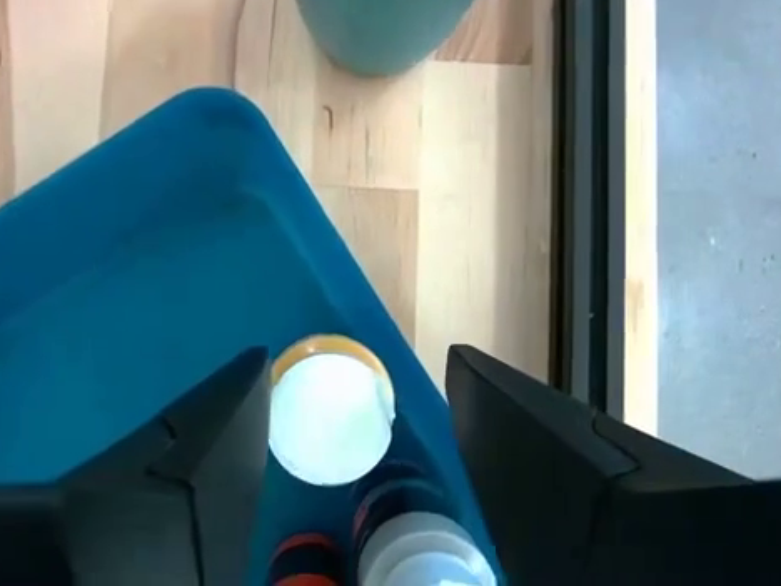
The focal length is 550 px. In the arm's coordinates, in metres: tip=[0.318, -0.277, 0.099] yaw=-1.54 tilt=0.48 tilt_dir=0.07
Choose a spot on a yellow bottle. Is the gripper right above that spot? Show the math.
Yellow bottle: pixel (332, 416)
Going straight down, the gripper lands at: (370, 372)
Error right in the picture ≈ -0.007 m
Error up in the picture ≈ -0.009 m
Picture right, in the arm's axes = (cos(yaw), sin(yaw)) = (cos(-1.54), sin(-1.54)) = (0.031, -1.000)
Picture up, in the arm's axes = (-sin(yaw), cos(yaw)) = (1.000, 0.031)
Move = error right × picture right + error up × picture up = -0.007 × (0.031, -1.000) + (-0.009) × (1.000, 0.031) = (-0.009, 0.007) m
Target = tip + move = (0.318, -0.277) + (-0.009, 0.007) = (0.309, -0.270) m
Length of the move = √((-0.009)² + 0.007²) = 0.011 m
Lined up (within 0.02 m)? 0.011 < 0.02, so yes
